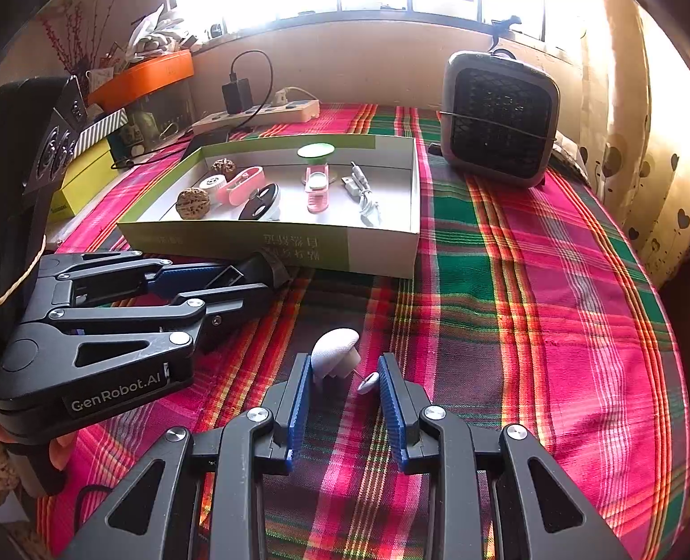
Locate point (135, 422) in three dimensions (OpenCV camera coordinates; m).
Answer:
(-0.116, 0.077, 0.104)

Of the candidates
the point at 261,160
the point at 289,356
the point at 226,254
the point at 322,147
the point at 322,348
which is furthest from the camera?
the point at 261,160

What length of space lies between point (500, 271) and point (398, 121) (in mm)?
338

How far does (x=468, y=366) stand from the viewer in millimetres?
122

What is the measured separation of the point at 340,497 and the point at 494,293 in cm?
13.9

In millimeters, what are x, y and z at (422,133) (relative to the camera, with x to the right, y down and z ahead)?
(112, -212, 346)

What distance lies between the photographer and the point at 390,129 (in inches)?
13.96

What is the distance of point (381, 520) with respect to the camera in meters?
0.078

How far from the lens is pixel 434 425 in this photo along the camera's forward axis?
0.071 m

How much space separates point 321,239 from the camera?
0.151m

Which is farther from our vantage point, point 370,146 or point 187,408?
point 370,146

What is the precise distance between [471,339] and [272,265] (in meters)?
0.115

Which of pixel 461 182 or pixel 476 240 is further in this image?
pixel 461 182

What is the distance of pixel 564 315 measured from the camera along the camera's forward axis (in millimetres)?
135

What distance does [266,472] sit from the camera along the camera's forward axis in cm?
6.3

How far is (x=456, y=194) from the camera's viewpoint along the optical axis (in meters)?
0.225

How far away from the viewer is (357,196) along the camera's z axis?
0.222 m

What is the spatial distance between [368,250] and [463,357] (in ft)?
0.250

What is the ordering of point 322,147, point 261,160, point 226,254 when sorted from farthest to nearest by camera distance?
point 261,160
point 322,147
point 226,254

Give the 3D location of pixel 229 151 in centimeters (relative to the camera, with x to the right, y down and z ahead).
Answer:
(-13.0, -14.6, 26.7)

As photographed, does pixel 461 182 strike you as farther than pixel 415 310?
Yes

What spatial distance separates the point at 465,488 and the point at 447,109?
285mm

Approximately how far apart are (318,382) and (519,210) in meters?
0.226
